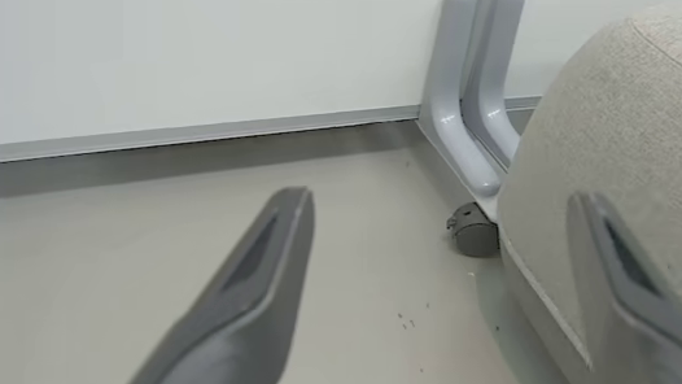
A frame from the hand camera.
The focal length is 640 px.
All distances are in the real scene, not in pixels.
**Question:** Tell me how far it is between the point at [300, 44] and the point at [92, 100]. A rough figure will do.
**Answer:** 20 centimetres

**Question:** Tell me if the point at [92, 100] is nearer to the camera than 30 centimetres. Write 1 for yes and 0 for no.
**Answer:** 0

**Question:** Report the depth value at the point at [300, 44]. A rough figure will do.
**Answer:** 66 centimetres

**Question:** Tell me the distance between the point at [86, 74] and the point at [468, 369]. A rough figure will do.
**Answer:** 44 centimetres

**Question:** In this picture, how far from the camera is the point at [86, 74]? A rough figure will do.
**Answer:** 61 centimetres

